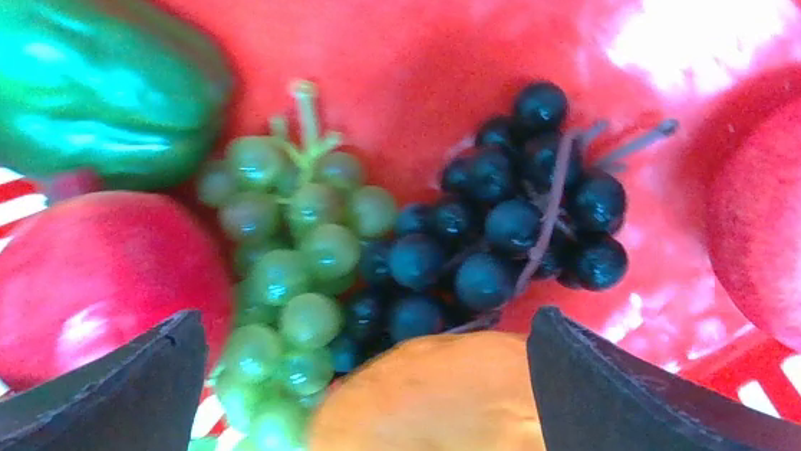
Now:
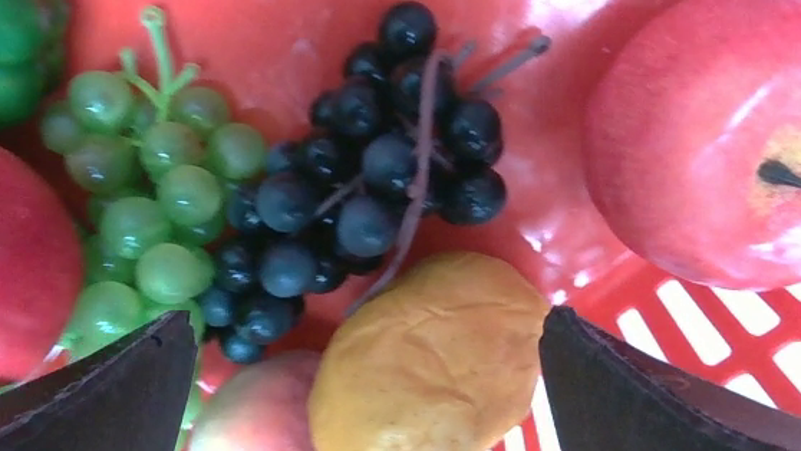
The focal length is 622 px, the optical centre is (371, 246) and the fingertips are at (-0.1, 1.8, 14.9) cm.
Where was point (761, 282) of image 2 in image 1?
out of view
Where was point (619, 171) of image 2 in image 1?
[747, 252]
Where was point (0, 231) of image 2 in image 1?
[174, 277]
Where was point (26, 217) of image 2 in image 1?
[193, 265]
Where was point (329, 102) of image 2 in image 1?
[460, 170]
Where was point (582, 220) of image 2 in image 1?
[701, 292]
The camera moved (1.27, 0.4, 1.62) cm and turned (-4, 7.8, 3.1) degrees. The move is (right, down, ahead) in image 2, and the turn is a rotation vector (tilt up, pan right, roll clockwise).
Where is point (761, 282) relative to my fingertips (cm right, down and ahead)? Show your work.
In image 1: out of view, so can't triangulate
Estimated depth ≈ 14.8 cm
Right of the camera = (x − centre x) × depth ÷ focal length = (761 − 371) × 14.8 ÷ 622 = 9.3 cm
Down from the camera = (y − centre y) × depth ÷ focal length = (282 − 246) × 14.8 ÷ 622 = 0.9 cm
Offset = (right, down, depth) − fingertips = (9.3, 0.9, 14.8) − (-0.1, 1.8, 14.9) = (9.4, -0.9, -0.1) cm
Is that point where the fingertips would close? no
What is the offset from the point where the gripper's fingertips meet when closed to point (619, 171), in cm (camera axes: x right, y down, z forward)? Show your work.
In image 1: (747, 252)
Lens distortion: small
Corrected for the turn = (747, 252) rotated by (4, -7.8, -3.1) degrees = (639, 193)
Shift in y = 193 − 171 = 22 px
Pixels from centre = 193 − 246 = -53 px
Depth = (focal length × move down − pixels from centre × move ahead) ÷ shift = (622 × 0.4 − (-53) × 1.62) ÷ 22 = (248.8 − (-85.86)) ÷ 22 = 334.66 ÷ 22 = 15.2 cm
Right of the camera = (x − centre x) × depth ÷ focal length = (619 − 371) × 15.2 ÷ 622 = 6.1 cm
Down from the camera = (y − centre y) × depth ÷ focal length = (171 − 246) × 15.2 ÷ 622 = -1.8 cm
Offset = (right, down, depth) − fingertips = (6.1, -1.8, 15.2) − (-0.1, 1.8, 14.9) = (6.2, -3.6, 0.3) cm
Is that point where the fingertips would close? no
